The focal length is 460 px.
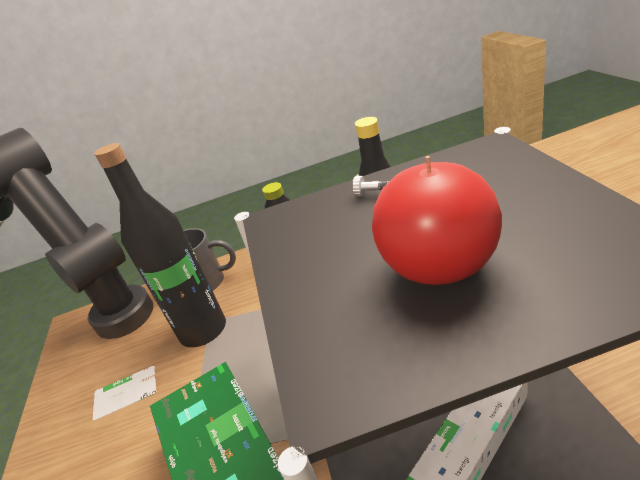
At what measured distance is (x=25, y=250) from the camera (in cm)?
290.7

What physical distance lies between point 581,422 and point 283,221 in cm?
34.8

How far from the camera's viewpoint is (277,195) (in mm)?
697

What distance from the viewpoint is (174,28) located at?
253.1cm

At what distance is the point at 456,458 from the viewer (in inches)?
16.11

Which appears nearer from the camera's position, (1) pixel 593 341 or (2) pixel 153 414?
(1) pixel 593 341

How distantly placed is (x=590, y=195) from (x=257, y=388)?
43.1 cm

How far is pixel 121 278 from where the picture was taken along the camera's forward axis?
72.9 cm

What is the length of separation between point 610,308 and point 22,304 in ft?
9.656

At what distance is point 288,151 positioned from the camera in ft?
10.068

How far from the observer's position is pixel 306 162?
3144mm

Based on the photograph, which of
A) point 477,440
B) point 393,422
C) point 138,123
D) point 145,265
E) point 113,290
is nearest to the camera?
point 393,422

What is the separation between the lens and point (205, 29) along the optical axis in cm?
257.5

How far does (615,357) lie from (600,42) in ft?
11.550

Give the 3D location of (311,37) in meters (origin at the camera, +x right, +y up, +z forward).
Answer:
(-0.051, 1.213, 2.753)

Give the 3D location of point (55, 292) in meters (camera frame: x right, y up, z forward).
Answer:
(-1.482, -0.294, 2.576)

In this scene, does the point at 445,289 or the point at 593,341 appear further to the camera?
the point at 445,289
